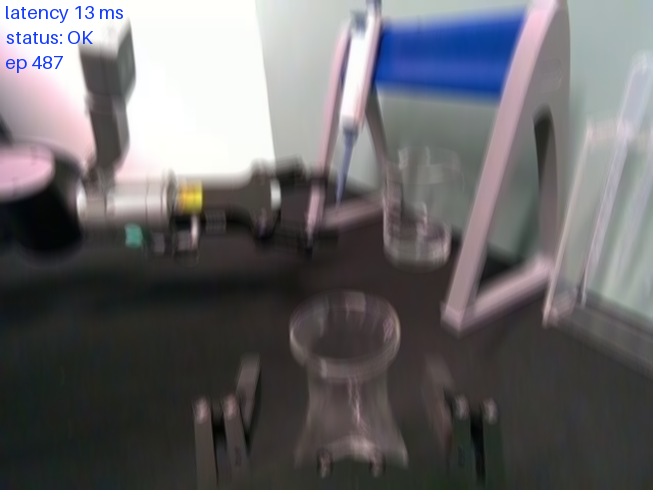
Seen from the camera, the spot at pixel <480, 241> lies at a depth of 0.353 m.
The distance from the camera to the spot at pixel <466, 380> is 0.325 m.
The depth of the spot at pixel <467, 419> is 0.132 m.
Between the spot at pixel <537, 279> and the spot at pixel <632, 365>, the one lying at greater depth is the spot at pixel <537, 279>.
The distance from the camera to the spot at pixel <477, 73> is 0.354 m.
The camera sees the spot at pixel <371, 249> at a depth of 0.540 m.
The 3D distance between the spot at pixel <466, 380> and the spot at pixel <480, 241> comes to 0.118 m.
